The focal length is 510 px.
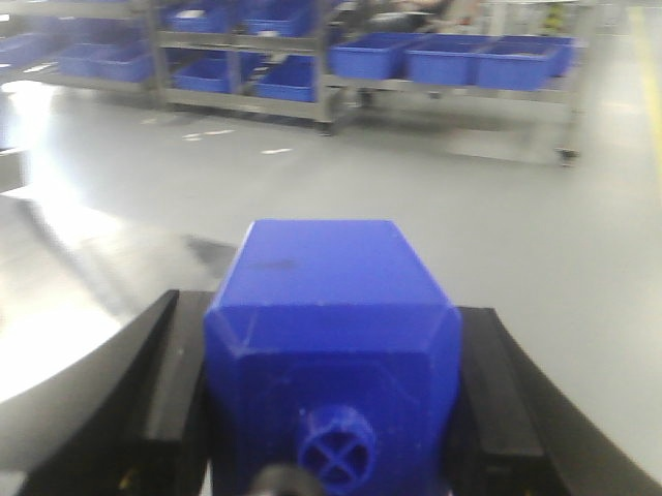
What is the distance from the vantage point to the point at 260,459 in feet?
0.281

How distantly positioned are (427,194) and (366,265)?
2.345 metres

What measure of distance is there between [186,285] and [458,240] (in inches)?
63.20

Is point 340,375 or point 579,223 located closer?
point 340,375

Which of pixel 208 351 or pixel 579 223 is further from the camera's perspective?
pixel 579 223

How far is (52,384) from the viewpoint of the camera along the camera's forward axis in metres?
0.077

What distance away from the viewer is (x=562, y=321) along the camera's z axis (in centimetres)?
159.5

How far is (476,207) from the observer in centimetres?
222.0

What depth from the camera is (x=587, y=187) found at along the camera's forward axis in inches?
94.16

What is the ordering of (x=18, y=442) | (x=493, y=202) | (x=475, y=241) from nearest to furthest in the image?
(x=18, y=442), (x=475, y=241), (x=493, y=202)

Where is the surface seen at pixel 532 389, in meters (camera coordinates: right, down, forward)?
(0.035, 0.027, 0.085)

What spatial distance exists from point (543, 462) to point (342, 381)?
29 mm

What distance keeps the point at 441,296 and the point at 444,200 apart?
2265 millimetres

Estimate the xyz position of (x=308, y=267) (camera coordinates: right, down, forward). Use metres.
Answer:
(-0.002, 0.008, 0.099)

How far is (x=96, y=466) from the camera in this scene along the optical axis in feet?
0.224

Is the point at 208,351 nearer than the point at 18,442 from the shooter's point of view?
No

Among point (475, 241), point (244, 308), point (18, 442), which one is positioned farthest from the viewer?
point (475, 241)

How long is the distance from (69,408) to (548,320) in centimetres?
171.5

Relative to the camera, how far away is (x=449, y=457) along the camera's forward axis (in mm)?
87

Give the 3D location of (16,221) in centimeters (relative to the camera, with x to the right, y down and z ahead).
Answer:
(-37.9, -0.5, 65.2)

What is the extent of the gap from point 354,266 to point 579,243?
212.9 cm

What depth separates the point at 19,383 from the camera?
0.446 m

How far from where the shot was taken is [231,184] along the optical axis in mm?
2671
